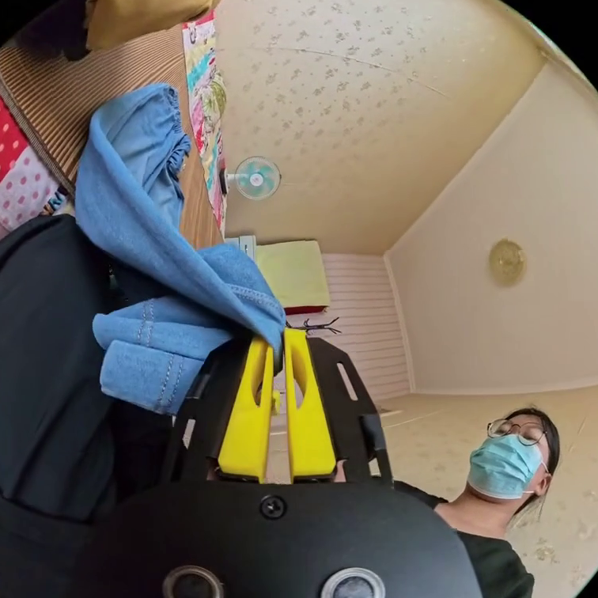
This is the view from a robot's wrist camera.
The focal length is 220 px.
Input: Compute the depth of point (438, 335) in camera coordinates. I need it in m.
Output: 2.81 meters
Input: How far away from the viewer does point (458, 361) sit? I need it in m.
Output: 2.44 meters
Input: Give the 3D distance separating point (438, 335) and point (304, 212). I need it in m.
Output: 2.46 meters
Input: depth of point (399, 272)
I need it in m.
Output: 3.61 meters
Input: which one is more distant point (304, 212) or point (198, 209)
Output: Point (304, 212)
Input: Tell me the distance from the viewpoint to point (409, 296). I need it in m.
Output: 3.41 meters
Input: Under 2 meters from the camera, point (349, 314)? Answer yes or no.
Output: No
Input: How far is point (409, 296) from point (198, 209)? I need it in m.
Output: 3.35 meters
